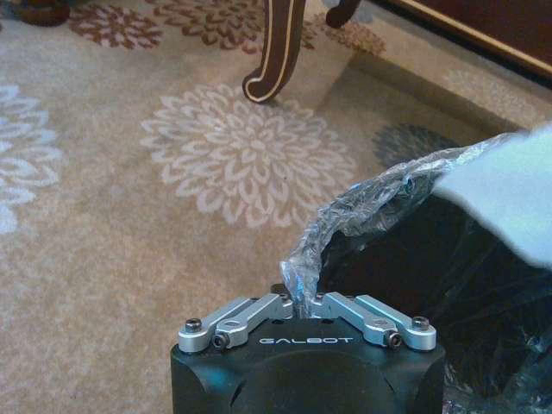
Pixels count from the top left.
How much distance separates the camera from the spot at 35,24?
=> about 756 mm
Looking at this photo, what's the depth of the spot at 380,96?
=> about 1035 mm
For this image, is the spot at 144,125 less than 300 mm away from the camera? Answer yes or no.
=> no
